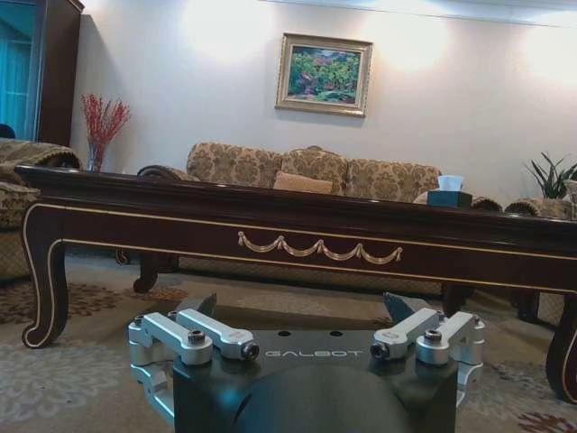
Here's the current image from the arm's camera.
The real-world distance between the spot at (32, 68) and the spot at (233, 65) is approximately 157.8 centimetres.
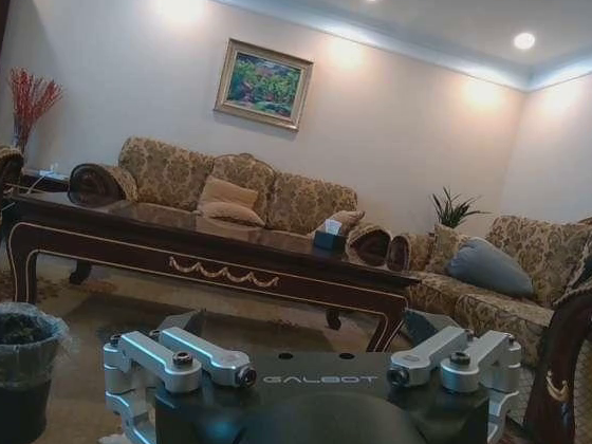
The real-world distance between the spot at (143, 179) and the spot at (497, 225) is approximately 270.6 centimetres.
